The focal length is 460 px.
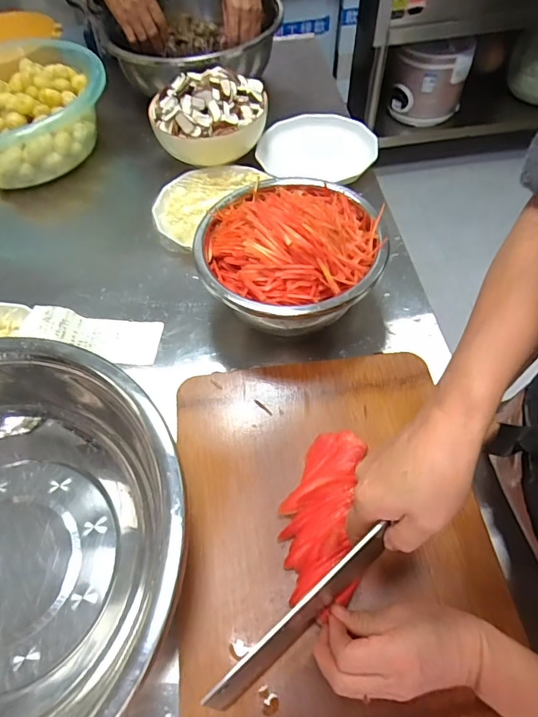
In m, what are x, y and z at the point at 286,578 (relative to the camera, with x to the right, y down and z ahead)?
(0.015, 0.202, 0.413)

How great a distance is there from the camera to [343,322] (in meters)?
0.594

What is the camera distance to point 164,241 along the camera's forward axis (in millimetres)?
681

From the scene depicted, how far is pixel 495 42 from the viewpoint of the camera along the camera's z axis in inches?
55.88

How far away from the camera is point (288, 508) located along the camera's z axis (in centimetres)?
43.6

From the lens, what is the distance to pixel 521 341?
0.996ft

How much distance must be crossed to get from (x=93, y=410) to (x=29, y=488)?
119 mm

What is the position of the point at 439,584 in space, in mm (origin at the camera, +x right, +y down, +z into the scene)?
(154, 206, 416)

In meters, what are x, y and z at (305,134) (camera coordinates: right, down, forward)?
(0.060, -0.385, 0.802)

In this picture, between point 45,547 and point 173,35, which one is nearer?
point 45,547

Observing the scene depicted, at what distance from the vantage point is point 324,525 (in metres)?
0.421

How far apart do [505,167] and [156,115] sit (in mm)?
1530

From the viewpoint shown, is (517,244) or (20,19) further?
(20,19)

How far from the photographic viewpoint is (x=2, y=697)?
377mm

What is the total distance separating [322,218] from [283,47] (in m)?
0.611

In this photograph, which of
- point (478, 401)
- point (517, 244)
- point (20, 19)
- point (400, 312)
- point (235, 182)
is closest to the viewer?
point (478, 401)

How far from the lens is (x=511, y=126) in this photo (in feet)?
5.359

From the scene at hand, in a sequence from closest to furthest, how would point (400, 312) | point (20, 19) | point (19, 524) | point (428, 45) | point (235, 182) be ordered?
point (19, 524)
point (400, 312)
point (235, 182)
point (20, 19)
point (428, 45)

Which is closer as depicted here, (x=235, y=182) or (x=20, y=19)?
(x=235, y=182)

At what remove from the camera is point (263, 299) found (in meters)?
0.511

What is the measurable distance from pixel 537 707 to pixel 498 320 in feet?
0.839

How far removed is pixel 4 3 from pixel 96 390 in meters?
1.576

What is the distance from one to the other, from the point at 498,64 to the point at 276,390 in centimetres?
159.6
